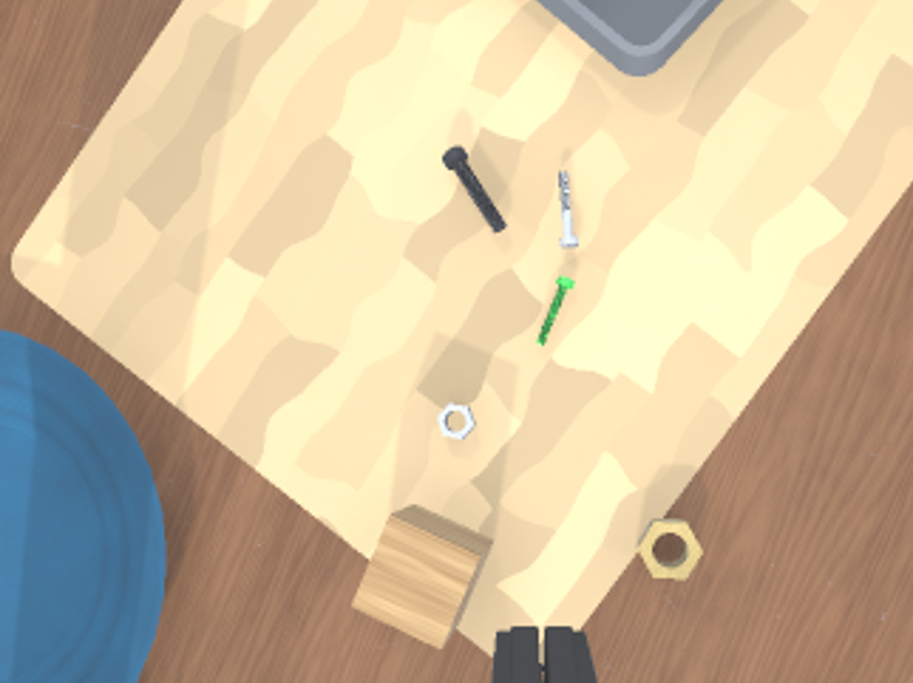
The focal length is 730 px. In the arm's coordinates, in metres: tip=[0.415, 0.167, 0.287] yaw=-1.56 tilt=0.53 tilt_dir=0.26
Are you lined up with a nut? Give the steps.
Nut: pixel (681, 562)
Where the gripper would land: (573, 513)
Error right in the picture ≈ 0.050 m
Error up in the picture ≈ -0.021 m
Picture right, in the arm's axes = (cos(yaw), sin(yaw)) = (cos(-1.56), sin(-1.56)) = (0.011, -1.000)
Picture up, in the arm's axes = (-sin(yaw), cos(yaw)) = (1.000, 0.011)
Move = error right × picture right + error up × picture up = 0.050 × (0.011, -1.000) + (-0.021) × (1.000, 0.011) = (-0.020, -0.050) m
Goal = tip + move = (0.415, 0.167) + (-0.020, -0.050) = (0.395, 0.117) m
Distance to move = √((-0.020)² + (-0.050)²) = 0.054 m
Lined up (within 0.02 m)? 0.054 ≥ 0.02, so no
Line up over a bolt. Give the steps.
Bolt: pixel (554, 310)
Where the gripper would land: (573, 513)
Error right in the picture ≈ -0.010 m
Error up in the picture ≈ 0.098 m
Picture right, in the arm's axes = (cos(yaw), sin(yaw)) = (cos(-1.56), sin(-1.56)) = (0.011, -1.000)
Picture up, in the arm's axes = (-sin(yaw), cos(yaw)) = (1.000, 0.011)
Move = error right × picture right + error up × picture up = -0.010 × (0.011, -1.000) + 0.098 × (1.000, 0.011) = (0.098, 0.011) m
Goal = tip + move = (0.415, 0.167) + (0.098, 0.011) = (0.513, 0.178) m
Distance to move = √(0.098² + 0.011²) = 0.099 m
Lined up already (within 0.02 m)? 0.099 ≥ 0.02, so no
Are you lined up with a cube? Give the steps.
Cube: pixel (423, 573)
Where the gripper would land: (573, 513)
Error right in the picture ≈ -0.064 m
Error up in the picture ≈ -0.023 m
Picture right, in the arm's axes = (cos(yaw), sin(yaw)) = (cos(-1.56), sin(-1.56)) = (0.011, -1.000)
Picture up, in the arm's axes = (-sin(yaw), cos(yaw)) = (1.000, 0.011)
Move = error right × picture right + error up × picture up = -0.064 × (0.011, -1.000) + (-0.023) × (1.000, 0.011) = (-0.024, 0.064) m
Goal = tip + move = (0.415, 0.167) + (-0.024, 0.064) = (0.391, 0.231) m
Distance to move = √((-0.024)² + 0.064²) = 0.068 m
Lined up (within 0.02 m)? 0.068 ≥ 0.02, so no
